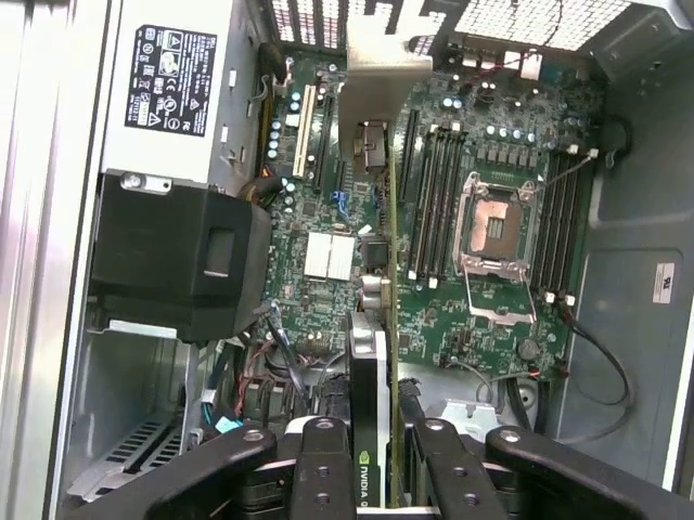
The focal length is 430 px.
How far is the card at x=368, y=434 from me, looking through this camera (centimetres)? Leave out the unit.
12.6
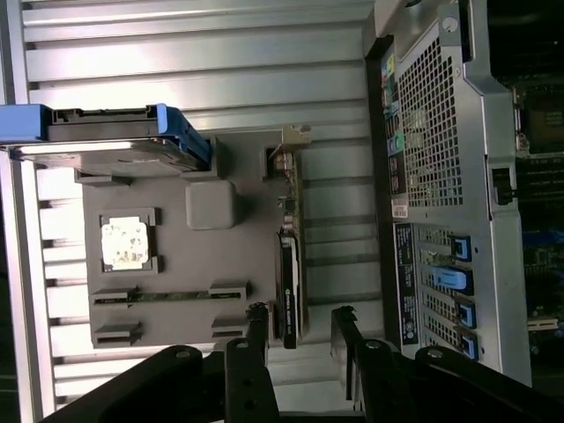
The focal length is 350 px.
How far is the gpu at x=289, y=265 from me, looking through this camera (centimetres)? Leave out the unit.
27.2
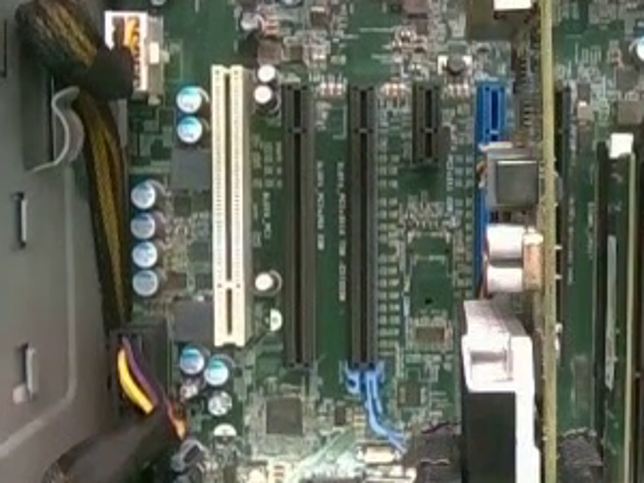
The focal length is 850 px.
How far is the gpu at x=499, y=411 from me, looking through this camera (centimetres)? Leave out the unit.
12.8
